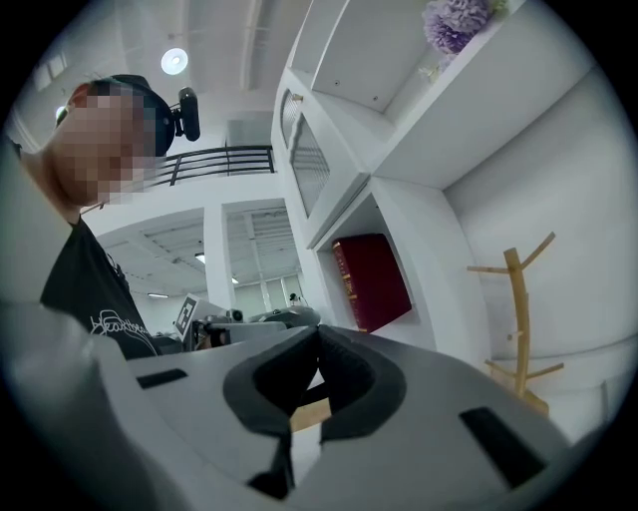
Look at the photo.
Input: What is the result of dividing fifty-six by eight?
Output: Seven.
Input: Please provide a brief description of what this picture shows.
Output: A wide-angle view from a gripper shows white shelving and a wooden stand on one side, with a person in dark clothing on the other, inside a bright room with a railing above.
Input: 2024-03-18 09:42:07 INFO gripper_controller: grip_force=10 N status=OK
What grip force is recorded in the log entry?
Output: The recorded grip force is 10 N.
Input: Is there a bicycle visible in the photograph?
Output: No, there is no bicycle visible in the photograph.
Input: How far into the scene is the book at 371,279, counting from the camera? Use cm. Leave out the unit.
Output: 34.4
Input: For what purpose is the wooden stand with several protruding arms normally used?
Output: Such a stand is normally used for hanging items.
